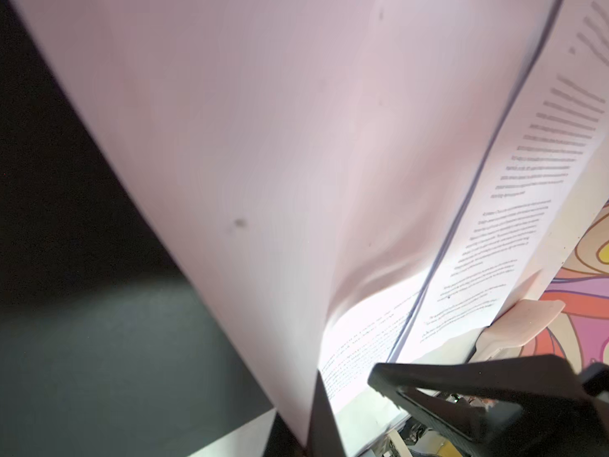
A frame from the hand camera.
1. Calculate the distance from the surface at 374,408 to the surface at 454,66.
~11.5 inches.
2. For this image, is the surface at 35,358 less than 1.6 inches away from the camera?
No.
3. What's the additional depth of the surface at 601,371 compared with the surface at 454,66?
~1.0 inches.
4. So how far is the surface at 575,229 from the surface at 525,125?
~15.0 inches.
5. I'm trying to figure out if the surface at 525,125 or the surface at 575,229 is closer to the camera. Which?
The surface at 525,125.
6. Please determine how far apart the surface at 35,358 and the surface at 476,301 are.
~13.3 inches.
